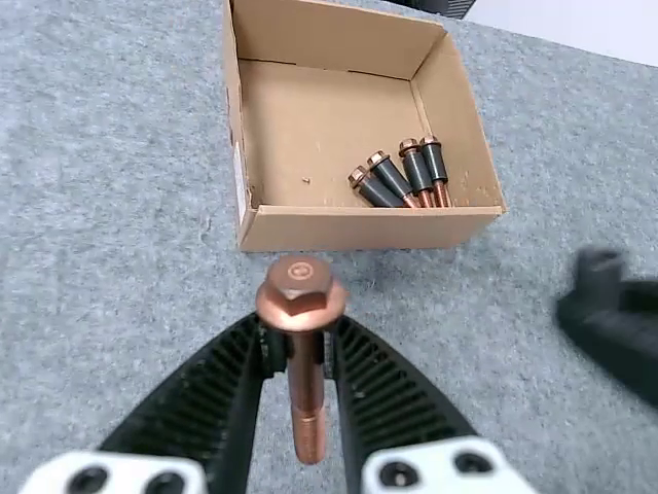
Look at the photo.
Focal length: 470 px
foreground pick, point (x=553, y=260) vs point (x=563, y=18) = point (x=553, y=260)
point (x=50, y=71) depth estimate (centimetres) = 37.3
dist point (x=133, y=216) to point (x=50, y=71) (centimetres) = 14.9
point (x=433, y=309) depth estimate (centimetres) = 36.3
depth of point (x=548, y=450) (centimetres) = 33.4
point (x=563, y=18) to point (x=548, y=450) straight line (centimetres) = 67.3
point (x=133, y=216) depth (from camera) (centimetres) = 33.4
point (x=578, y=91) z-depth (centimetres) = 52.8
